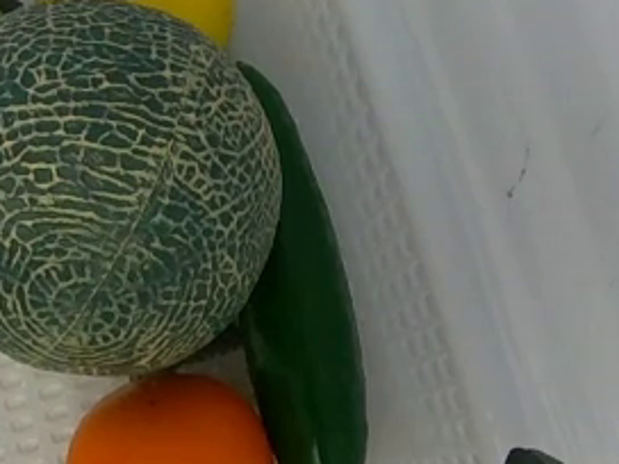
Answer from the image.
**Question:** For my depth test, please say which of the point at 488,449 and the point at 551,73 is the farther object.
**Answer:** the point at 551,73

**Question:** camera to the point at 46,380 distance pls
**Answer:** approximately 367 mm

**Question:** Which one's nearer, the point at 30,114 or the point at 240,37?
**Answer:** the point at 30,114

**Question:** the point at 579,276 further from lens than the point at 37,267
True or false?
**Answer:** true

**Question:** Distance from the point at 551,73 to the point at 579,276?
**Answer:** approximately 86 mm

**Question:** How far is it from the point at 37,267 over to the point at 488,449?
**Answer:** approximately 141 mm

**Question:** What's the spatial distance between the point at 46,380 and the point at 30,114?
**Answer:** approximately 162 mm

